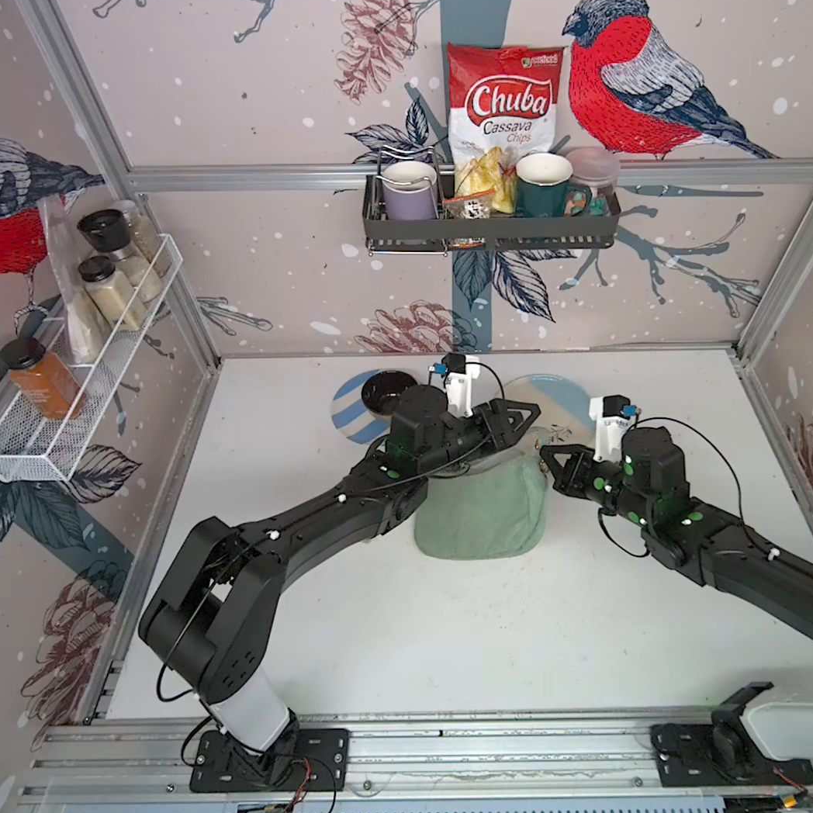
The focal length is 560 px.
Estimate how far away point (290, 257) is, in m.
1.103
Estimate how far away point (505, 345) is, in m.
1.273
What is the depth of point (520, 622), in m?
0.867
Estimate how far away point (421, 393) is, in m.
0.671
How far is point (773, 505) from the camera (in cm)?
102.5
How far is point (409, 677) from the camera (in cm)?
81.9
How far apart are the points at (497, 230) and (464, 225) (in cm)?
5.5
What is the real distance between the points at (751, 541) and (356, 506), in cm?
40.9
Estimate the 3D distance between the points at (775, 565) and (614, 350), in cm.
78.8
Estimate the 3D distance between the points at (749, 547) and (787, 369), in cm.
71.5
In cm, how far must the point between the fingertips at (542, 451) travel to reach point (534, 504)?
8.4
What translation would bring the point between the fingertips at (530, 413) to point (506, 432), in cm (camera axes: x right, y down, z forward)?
-4.2, 2.2, -7.3
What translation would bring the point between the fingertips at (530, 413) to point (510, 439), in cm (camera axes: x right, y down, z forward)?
-3.6, 3.1, -7.4
